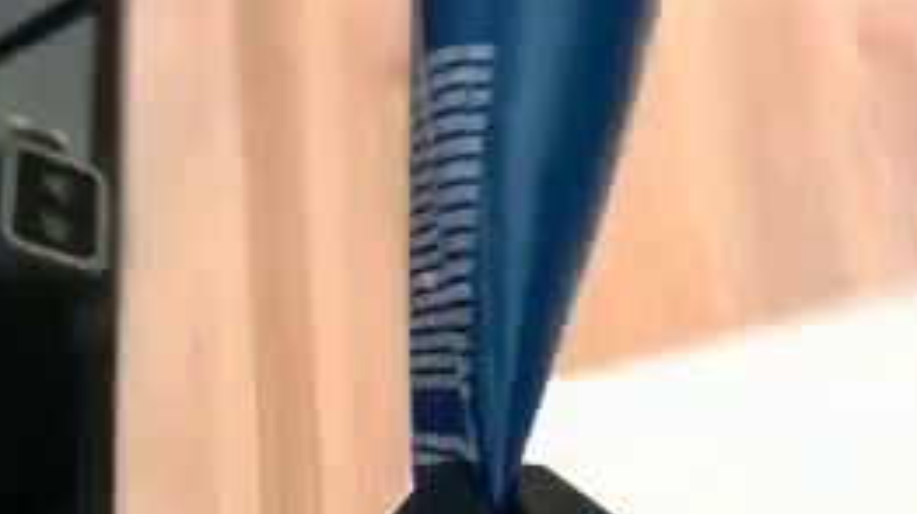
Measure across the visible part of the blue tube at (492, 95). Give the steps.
True size ≈ 2.0 cm
Opposite edges: (419, 87), (628, 110)
Size in pixels = √((628 - 419)² + (110 - 87)²) = 210 px
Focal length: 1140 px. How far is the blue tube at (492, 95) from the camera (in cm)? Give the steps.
Distance = focal length × true size / size in pixels = 1140 × 2.0 / 210 = 10.9 cm
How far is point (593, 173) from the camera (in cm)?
10.8
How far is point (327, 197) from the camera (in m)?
0.39
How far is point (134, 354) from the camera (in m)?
0.43
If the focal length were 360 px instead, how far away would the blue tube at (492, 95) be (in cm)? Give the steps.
Distance = focal length × true size / size in pixels = 360 × 2.0 / 210 = 3.4 cm
